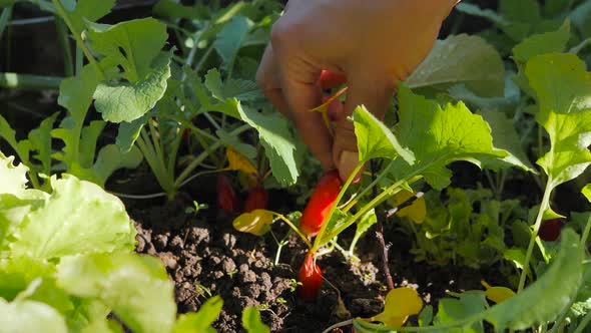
> What's the range from the camera to the green leaf near x=74, y=223 in meters?
approximately 0.576 m
> Work out how far the yellowing leaf near x=400, y=307 is from the camera's viewpoint. Report lengths in meters.
approximately 0.610 m
> Does the point at x=490, y=86 or the point at x=417, y=25 sit farther from the camera?
the point at x=490, y=86
> Of the red radish near x=321, y=203 and the point at x=43, y=106, which has the smaller depth?
the red radish near x=321, y=203
> Estimate how far from the lens the green stem near x=535, y=234 is. Report lengths in meters.
approximately 0.631 m
